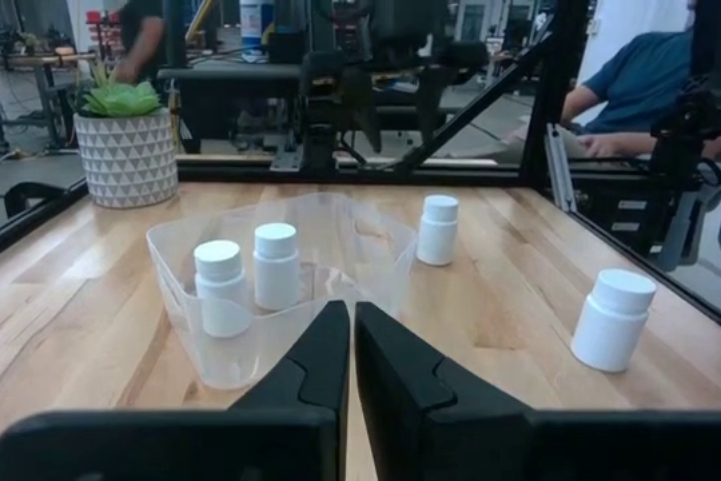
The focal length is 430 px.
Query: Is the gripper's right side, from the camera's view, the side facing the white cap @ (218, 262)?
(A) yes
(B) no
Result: (B)
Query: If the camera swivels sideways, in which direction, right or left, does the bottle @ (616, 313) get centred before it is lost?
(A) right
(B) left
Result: (A)
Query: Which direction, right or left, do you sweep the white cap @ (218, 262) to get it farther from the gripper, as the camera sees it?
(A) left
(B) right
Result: (A)
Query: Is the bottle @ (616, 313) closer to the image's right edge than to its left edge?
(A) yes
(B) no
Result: (A)
